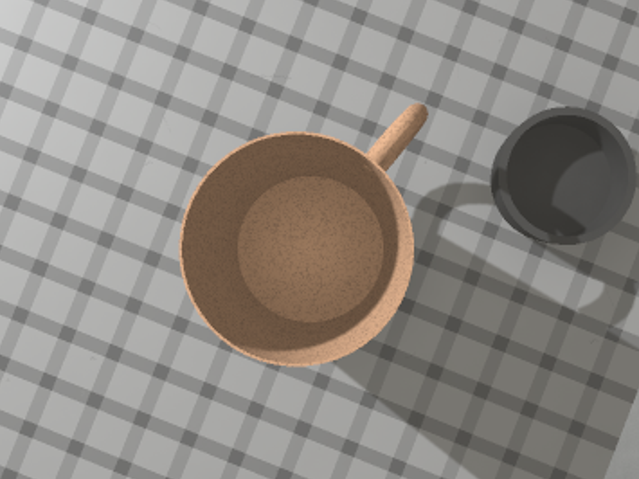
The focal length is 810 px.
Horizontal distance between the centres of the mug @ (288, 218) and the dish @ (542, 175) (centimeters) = 14 centimetres
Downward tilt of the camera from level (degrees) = 88°
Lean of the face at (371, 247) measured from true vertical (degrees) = 90°
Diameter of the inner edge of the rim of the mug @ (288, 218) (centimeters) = 9 centimetres
